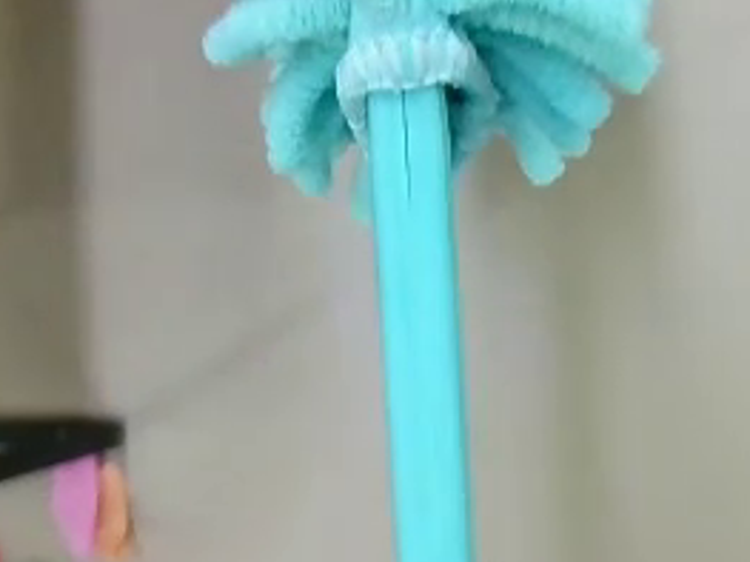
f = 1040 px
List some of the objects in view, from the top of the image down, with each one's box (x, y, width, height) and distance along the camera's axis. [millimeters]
1. colored paper scrap: [48, 456, 52, 103]; 405 mm
2. colored paper scrap: [94, 459, 40, 100]; 403 mm

